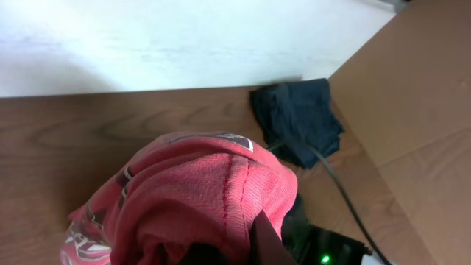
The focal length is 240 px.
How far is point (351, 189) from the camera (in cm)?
79.5
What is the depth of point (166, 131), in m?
0.59
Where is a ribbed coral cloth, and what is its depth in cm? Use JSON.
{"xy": [149, 231], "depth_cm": 7.4}
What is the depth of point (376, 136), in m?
0.90
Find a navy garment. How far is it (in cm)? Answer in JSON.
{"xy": [296, 118], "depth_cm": 67.4}
